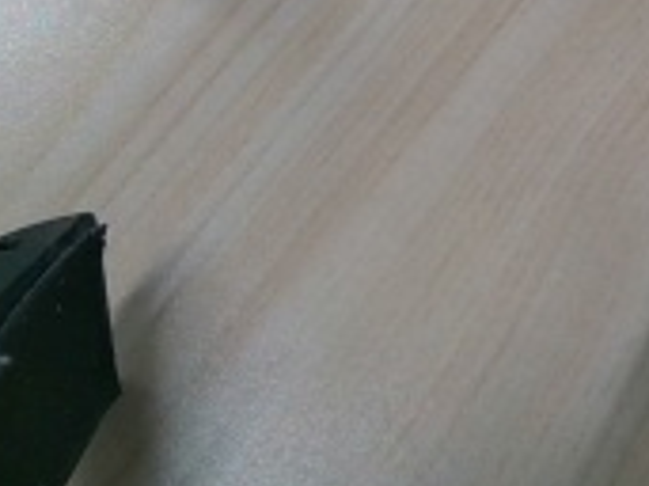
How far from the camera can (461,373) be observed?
0.102 metres

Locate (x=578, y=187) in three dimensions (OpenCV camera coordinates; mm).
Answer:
(35, -8, 111)

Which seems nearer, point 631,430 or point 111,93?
point 631,430

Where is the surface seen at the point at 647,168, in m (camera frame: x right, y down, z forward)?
(0.045, -0.010, 0.112)

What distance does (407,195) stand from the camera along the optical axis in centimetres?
11.2

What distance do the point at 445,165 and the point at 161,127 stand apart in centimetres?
4.1

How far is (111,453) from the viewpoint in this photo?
100 mm

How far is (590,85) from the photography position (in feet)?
0.389

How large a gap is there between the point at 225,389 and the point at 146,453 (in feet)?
0.038

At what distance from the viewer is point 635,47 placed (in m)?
0.121

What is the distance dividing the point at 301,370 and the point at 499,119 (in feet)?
0.150

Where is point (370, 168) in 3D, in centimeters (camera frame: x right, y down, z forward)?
(0.7, -1.0, 11.4)

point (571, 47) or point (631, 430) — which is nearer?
point (631, 430)

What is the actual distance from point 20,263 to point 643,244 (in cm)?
7.6

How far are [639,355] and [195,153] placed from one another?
0.065m

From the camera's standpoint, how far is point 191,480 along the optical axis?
0.098 meters

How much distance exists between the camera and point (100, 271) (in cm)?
8.7

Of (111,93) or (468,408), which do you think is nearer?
(468,408)

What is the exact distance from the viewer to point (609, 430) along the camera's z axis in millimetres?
98

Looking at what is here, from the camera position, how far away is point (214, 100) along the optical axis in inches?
4.74
